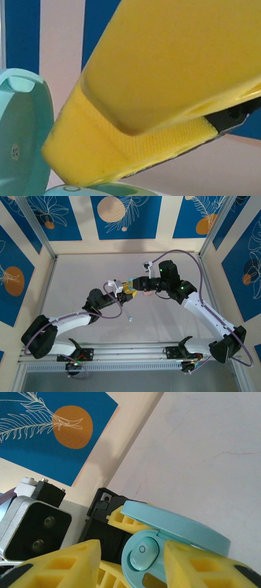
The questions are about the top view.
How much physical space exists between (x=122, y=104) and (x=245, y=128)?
639mm

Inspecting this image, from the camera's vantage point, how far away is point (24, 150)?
3.60 inches

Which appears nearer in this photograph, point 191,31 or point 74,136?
point 191,31

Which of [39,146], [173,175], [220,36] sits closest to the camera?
[220,36]

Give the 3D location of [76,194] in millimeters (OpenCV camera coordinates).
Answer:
(-12, 22, 70)

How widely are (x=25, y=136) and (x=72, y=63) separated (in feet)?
2.15

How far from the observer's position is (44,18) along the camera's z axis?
72.7cm

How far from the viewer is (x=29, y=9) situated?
733 millimetres

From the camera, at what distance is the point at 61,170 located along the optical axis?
0.281 feet

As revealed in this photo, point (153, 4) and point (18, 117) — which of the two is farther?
point (18, 117)

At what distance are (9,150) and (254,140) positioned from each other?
0.63m

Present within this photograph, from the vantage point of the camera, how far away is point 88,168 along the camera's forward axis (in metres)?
0.09

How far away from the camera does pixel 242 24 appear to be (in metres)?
0.05

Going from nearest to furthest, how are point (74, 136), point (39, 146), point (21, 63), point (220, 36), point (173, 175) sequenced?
point (220, 36) → point (74, 136) → point (39, 146) → point (173, 175) → point (21, 63)

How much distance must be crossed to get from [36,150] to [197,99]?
0.214 ft

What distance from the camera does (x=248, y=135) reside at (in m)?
0.65

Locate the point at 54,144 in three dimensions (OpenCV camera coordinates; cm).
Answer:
(-2.1, 1.3, 8.4)

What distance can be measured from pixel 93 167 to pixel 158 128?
3.3 cm

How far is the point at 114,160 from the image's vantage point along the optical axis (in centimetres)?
8.6

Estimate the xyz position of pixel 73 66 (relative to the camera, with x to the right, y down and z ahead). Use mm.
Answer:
(-132, -71, 732)

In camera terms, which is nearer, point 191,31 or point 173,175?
point 191,31

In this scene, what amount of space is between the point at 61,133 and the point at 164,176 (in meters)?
0.67

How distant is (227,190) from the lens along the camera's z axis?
2.251ft
